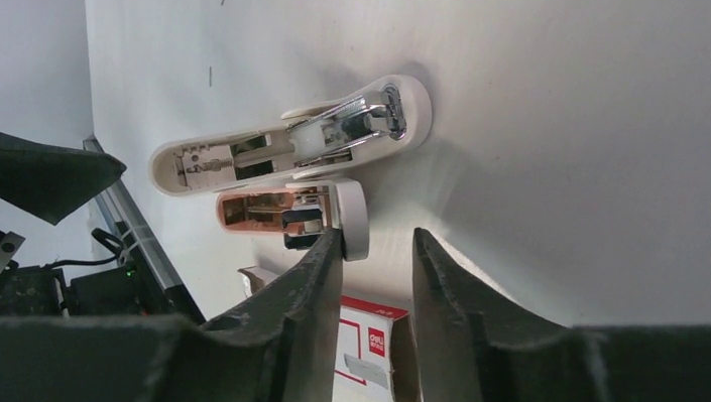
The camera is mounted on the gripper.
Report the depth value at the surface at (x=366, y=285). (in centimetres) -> 19.1cm
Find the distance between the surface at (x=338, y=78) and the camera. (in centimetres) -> 18.2cm
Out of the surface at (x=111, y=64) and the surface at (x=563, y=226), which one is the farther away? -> The surface at (x=111, y=64)
